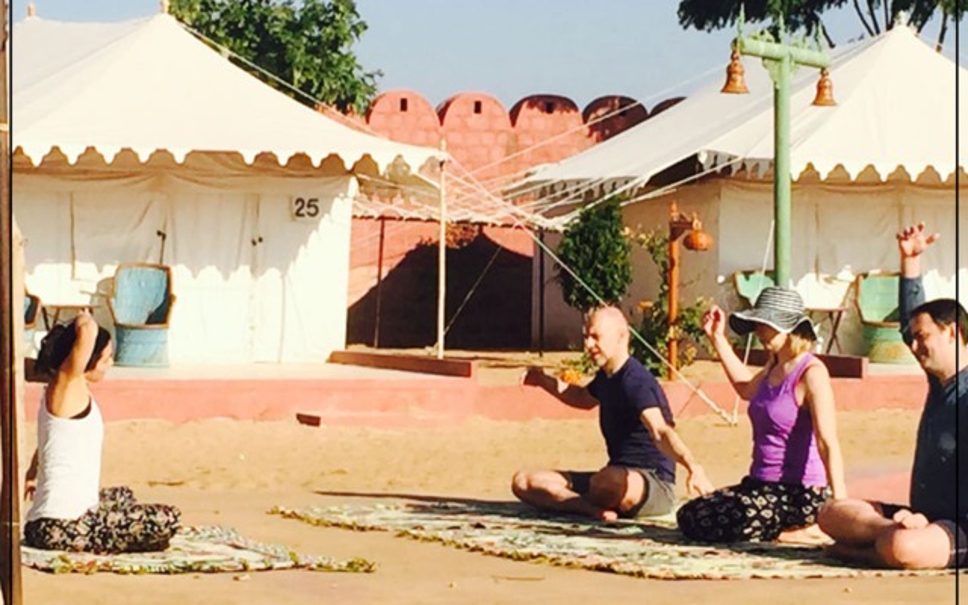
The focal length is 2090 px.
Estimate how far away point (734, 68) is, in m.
15.086
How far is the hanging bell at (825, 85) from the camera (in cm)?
1637.5
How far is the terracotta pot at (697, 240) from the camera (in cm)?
1921.9
